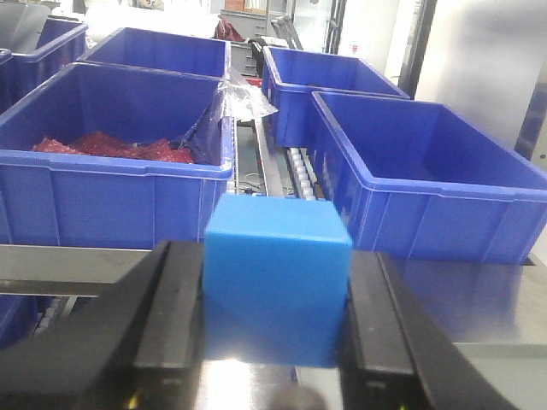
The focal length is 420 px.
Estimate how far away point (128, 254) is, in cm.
62.8
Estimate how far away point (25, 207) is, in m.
0.590
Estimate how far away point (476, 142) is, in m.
0.916
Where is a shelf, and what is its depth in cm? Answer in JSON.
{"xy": [60, 266], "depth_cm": 61.4}
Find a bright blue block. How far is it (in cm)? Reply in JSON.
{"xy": [275, 282], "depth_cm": 9.6}
